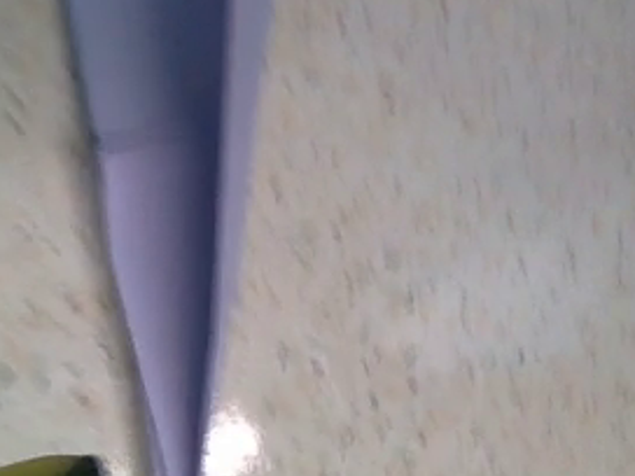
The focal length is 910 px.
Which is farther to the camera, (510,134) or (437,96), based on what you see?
(510,134)

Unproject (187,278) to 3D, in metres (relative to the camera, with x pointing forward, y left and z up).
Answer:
(0.220, 0.031, -0.009)

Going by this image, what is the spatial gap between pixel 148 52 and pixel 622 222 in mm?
194

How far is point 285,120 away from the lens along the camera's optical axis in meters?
0.235

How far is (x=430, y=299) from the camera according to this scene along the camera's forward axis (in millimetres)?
268

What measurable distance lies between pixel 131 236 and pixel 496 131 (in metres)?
0.128

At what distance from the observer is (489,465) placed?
0.286 meters

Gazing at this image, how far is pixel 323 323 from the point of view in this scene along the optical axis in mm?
245

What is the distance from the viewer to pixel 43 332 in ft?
0.652

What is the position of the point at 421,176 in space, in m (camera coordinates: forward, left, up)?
(0.265, -0.031, 0.018)

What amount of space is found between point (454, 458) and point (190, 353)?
0.323 ft

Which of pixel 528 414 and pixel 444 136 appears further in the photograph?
pixel 528 414

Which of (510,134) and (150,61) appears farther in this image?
(510,134)

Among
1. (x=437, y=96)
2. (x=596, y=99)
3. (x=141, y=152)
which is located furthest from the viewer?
(x=596, y=99)

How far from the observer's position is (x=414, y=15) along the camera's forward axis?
262 mm

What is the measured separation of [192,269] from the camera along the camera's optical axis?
0.220 meters

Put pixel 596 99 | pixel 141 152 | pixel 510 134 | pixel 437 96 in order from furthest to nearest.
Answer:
pixel 596 99
pixel 510 134
pixel 437 96
pixel 141 152

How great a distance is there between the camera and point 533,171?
0.970 ft

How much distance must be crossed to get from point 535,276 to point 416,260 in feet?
0.178

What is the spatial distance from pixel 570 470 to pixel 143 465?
0.530 feet

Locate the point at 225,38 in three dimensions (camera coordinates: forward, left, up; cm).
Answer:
(22.3, 2.3, 4.9)

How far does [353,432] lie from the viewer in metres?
0.252

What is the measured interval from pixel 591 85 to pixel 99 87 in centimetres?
18.4
